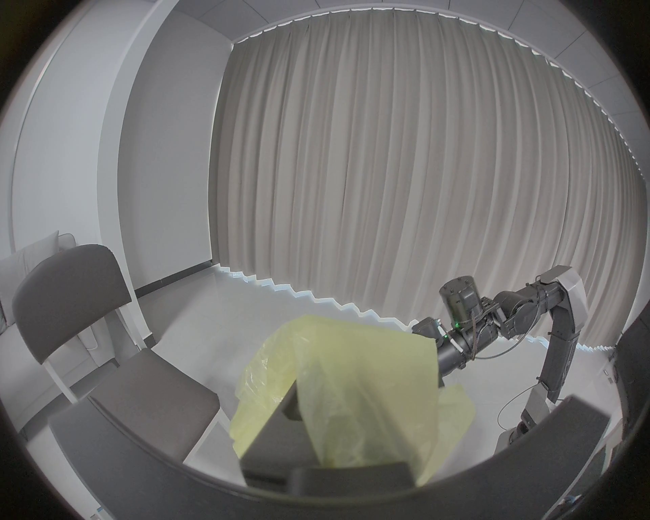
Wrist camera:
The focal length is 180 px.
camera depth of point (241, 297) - 1.50 metres
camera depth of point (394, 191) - 1.15 metres
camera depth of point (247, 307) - 1.38 metres
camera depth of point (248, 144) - 1.37 metres
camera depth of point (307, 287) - 1.66 metres
